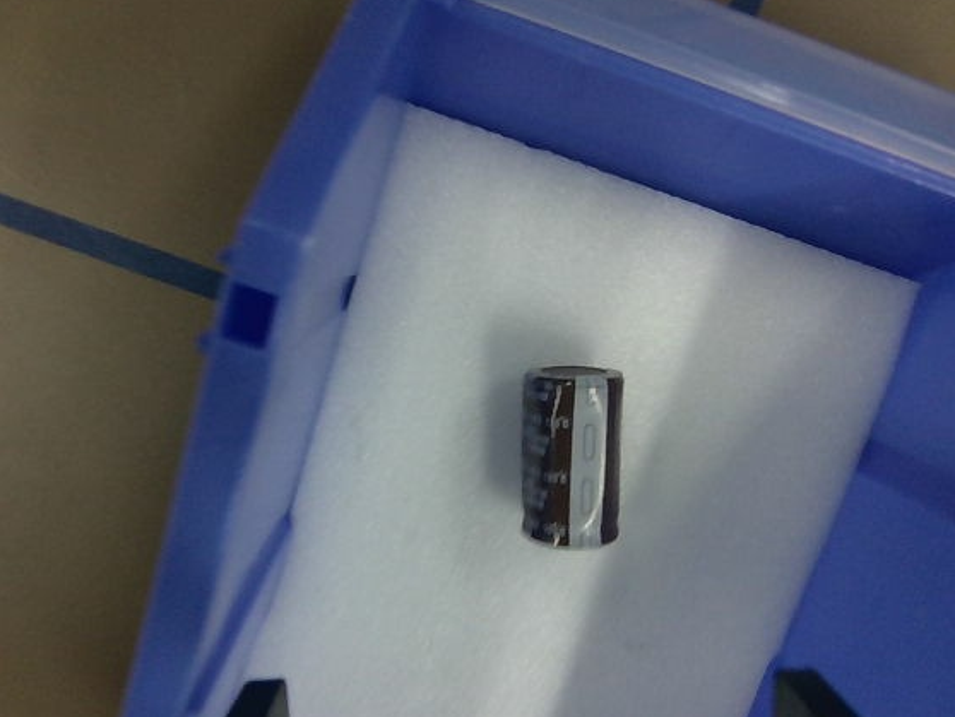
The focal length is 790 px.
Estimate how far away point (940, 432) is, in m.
0.25
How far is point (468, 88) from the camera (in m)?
0.24
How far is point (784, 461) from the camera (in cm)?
28.4
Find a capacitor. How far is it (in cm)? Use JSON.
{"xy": [570, 402], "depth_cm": 24.9}
